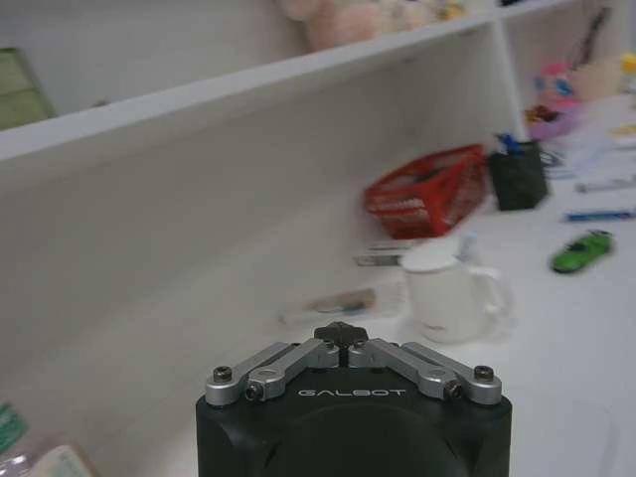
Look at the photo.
Where along the depth axis is the surface at <193, 202>, counting from the camera, in centimeters? Roughly is fine. Return JSON.

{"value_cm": 58}

Which lies at a shorter distance from the camera: the white mug at pixel <445, 293> or the surface at <245, 263>? Return JSON.

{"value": "white mug at pixel <445, 293>"}

So which is further, the surface at <455, 150> or the surface at <24, 295>? Return JSON.

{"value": "surface at <455, 150>"}

The surface at <272, 80> is how far from the camera, in centimeters? Roughly is fine. Return JSON.

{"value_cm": 39}

In terms of distance from the camera, does the surface at <484, 161> exceed the surface at <153, 126>? Return JSON.

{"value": true}

How far is the surface at <153, 126> located from the white mug at pixel <445, 293>, in centimeters? Roughly is fine. Return JSON.

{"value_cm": 33}

